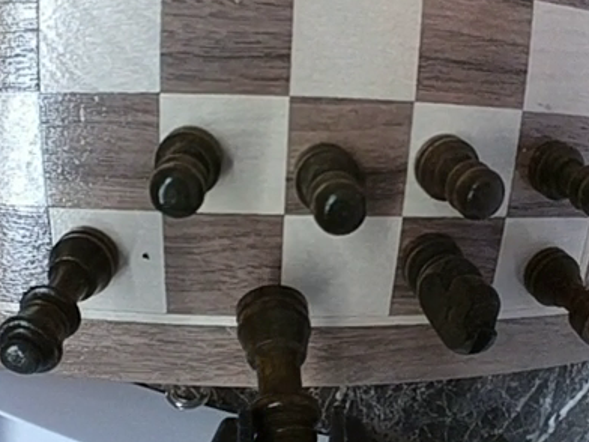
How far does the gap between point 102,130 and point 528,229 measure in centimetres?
11.7

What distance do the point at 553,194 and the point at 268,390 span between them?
0.284 feet

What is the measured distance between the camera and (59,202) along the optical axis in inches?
4.82

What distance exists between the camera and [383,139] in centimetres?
12.3

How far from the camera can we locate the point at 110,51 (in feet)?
0.361

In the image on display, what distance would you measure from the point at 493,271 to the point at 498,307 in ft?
0.133

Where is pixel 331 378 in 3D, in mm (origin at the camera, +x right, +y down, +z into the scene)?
(11, 47, 148)

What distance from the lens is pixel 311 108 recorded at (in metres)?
0.119

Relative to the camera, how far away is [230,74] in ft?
0.376

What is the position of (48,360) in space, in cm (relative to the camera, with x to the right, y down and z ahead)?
(-4.6, 2.7, 8.7)

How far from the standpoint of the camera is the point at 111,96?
11.4 cm

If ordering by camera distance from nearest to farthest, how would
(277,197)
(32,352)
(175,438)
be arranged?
(32,352)
(277,197)
(175,438)

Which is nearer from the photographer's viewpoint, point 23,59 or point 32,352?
point 32,352

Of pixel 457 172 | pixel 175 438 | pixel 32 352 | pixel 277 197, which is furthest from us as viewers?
pixel 175 438

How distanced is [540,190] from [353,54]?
2.45 inches

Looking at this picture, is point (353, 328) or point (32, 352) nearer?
point (32, 352)

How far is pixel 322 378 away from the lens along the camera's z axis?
0.487 ft

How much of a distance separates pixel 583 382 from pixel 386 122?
160mm

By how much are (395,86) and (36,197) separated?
0.095m

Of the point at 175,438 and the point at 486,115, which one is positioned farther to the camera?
the point at 175,438

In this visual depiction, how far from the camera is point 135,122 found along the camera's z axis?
0.383ft

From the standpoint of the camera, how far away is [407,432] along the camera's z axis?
0.193 metres

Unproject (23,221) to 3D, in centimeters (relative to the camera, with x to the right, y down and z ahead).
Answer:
(-7.2, 0.1, 12.3)
